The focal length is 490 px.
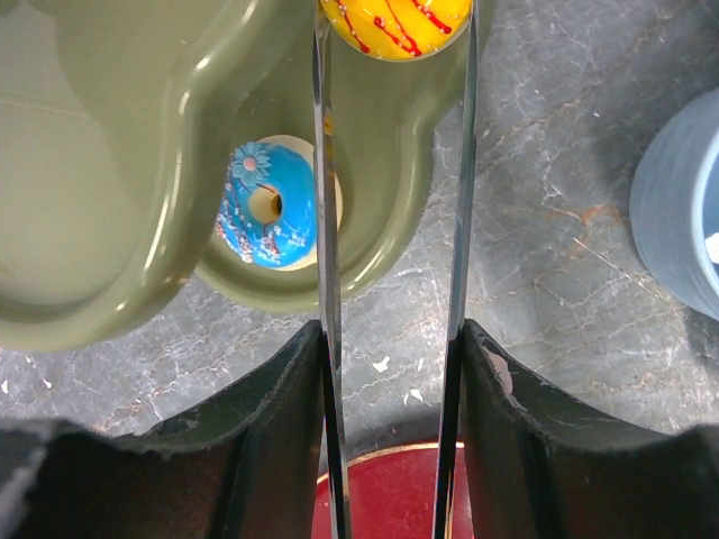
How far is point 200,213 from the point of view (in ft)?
0.441

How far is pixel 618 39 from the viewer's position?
20.5 centimetres

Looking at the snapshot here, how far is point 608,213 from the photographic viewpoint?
0.708 feet

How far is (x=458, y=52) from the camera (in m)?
0.218

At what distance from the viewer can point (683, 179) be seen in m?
0.139

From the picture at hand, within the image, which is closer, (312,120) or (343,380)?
(312,120)

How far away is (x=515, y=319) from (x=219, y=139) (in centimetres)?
16.9

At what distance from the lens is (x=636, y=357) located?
0.219m

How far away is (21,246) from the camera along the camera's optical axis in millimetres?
158

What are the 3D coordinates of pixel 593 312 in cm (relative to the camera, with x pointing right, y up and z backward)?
(11.2, -2.1, -22.4)

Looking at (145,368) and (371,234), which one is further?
(145,368)

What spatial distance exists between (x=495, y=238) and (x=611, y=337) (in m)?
0.072

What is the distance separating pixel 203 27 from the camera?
11.4cm

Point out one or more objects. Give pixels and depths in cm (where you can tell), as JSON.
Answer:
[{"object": "green stand", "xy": [61, 225], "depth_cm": 14.8}, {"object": "blue donut", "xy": [265, 204], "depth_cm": 24.6}, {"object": "yellow donut", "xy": [398, 17]}, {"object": "desk", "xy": [566, 225], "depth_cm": 22.3}]

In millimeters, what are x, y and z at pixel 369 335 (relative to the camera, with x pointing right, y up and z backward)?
(6, -36, -271)

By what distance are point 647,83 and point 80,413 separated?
414 millimetres

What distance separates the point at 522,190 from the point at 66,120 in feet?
0.599

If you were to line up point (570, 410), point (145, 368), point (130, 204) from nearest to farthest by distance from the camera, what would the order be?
point (570, 410) → point (130, 204) → point (145, 368)
